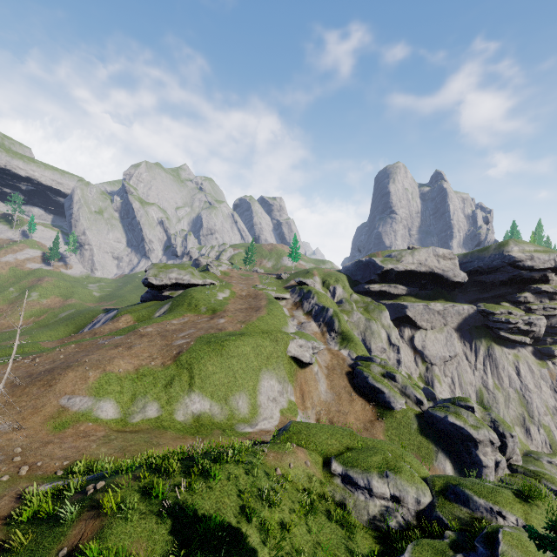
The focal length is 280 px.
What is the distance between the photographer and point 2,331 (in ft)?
186

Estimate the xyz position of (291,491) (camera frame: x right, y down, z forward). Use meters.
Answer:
(0.62, 10.49, 13.73)

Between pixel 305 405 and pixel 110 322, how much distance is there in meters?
31.2

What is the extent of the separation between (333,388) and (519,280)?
55410mm

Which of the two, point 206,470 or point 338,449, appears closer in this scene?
point 206,470

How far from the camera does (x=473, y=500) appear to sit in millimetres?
13680

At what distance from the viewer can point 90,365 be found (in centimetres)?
2291

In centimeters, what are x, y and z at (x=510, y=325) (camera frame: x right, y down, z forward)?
(4796, 963, 5759)

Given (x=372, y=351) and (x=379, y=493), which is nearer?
(x=379, y=493)

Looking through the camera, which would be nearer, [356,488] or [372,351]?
[356,488]

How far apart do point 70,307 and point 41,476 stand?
6617 centimetres

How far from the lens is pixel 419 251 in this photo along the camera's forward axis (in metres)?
65.2

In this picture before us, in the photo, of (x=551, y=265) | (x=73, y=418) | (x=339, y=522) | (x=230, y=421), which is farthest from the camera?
(x=551, y=265)

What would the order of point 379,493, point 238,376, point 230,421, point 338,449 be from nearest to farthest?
point 379,493 < point 338,449 < point 230,421 < point 238,376

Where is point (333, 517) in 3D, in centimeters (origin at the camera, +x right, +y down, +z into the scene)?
(271, 1171, 1365)

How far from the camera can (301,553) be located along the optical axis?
10.8 meters

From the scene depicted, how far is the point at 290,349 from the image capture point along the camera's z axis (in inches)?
1198

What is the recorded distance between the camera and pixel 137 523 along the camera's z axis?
945cm

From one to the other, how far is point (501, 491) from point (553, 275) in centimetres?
6810

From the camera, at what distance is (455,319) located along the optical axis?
61.2 meters

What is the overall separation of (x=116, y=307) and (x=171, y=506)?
64.9 metres

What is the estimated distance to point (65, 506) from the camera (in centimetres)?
1071

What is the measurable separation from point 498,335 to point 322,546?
65.9 meters
